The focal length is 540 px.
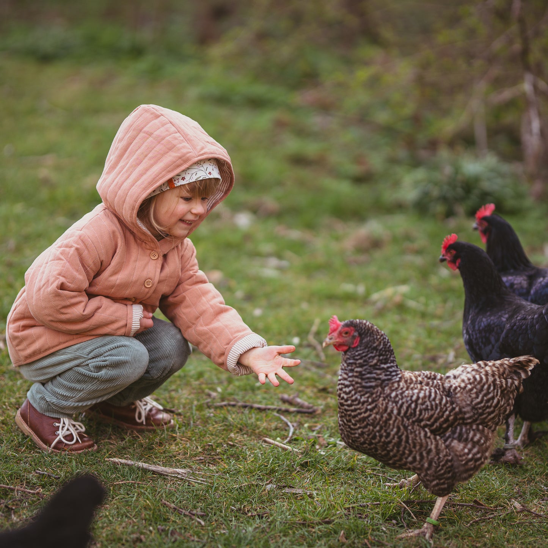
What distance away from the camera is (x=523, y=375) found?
8.45 ft

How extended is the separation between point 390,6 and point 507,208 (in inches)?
145

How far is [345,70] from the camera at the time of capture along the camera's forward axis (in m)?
11.3

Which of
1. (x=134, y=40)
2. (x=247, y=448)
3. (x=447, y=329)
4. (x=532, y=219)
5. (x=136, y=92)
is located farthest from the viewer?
(x=134, y=40)

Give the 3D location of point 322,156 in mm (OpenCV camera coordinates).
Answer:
(808, -1941, 8875)

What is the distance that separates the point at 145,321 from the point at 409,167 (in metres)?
6.97

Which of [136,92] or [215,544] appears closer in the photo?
[215,544]

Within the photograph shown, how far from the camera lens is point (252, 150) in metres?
8.62

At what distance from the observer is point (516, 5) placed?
574 cm

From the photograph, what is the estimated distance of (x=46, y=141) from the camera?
7785 millimetres

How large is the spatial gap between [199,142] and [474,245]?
1.94 meters

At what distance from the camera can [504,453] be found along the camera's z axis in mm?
3016

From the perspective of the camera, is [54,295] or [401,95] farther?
[401,95]

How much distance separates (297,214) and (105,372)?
5.19 metres

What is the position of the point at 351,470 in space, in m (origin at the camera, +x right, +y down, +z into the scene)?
(0.41, 1.03, 2.82)

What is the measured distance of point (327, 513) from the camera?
2363mm

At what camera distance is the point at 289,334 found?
450 centimetres

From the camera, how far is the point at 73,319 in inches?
95.3

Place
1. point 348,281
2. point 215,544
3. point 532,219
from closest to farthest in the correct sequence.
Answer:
1. point 215,544
2. point 348,281
3. point 532,219

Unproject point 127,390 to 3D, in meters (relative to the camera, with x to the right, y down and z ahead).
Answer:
(-0.76, 0.61, 2.80)

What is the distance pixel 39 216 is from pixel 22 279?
1.59 meters

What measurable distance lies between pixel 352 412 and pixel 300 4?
7.73 metres

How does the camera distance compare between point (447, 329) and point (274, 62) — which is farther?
point (274, 62)
